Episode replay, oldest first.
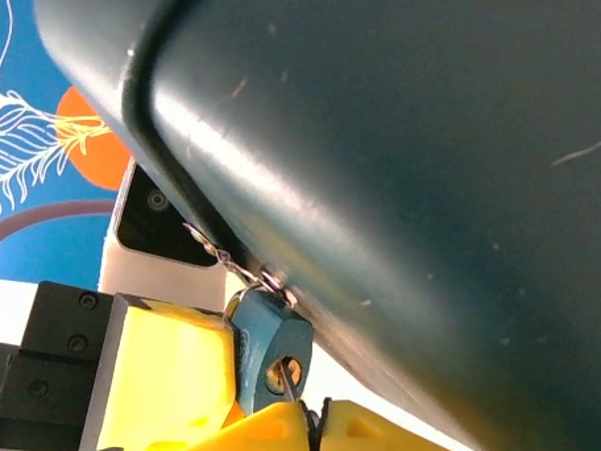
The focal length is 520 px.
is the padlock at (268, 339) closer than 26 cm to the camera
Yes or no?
Yes.
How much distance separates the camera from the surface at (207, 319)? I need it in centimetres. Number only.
13.3
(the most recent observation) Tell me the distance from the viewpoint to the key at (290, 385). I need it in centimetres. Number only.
11.9
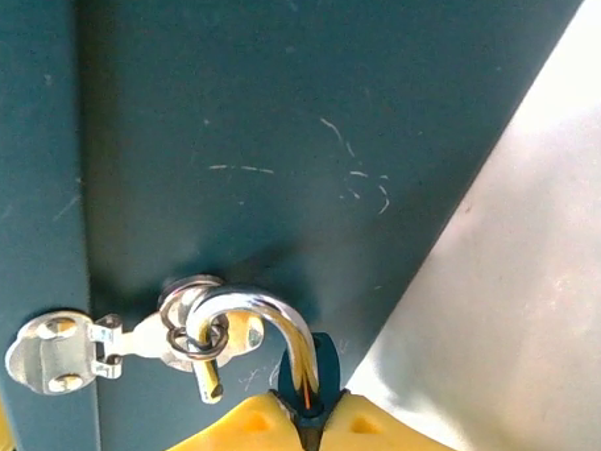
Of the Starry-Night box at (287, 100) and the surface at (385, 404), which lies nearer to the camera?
Starry-Night box at (287, 100)
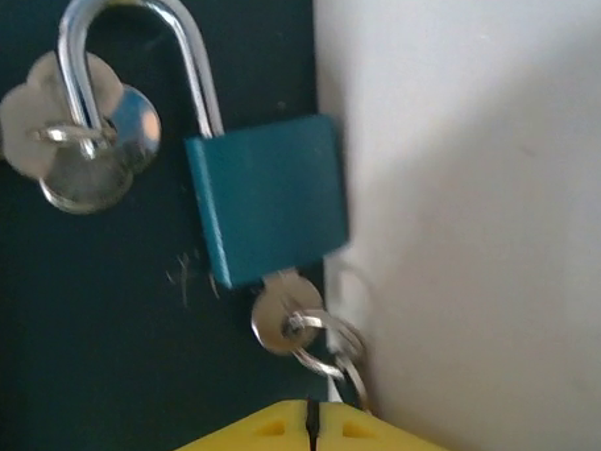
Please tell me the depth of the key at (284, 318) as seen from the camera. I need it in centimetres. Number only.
9.3
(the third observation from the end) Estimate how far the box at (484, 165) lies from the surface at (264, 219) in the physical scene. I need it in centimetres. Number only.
2.6
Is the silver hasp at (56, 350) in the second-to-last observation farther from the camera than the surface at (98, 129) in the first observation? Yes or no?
No.
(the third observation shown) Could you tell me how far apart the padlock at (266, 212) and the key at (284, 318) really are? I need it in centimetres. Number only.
2.0
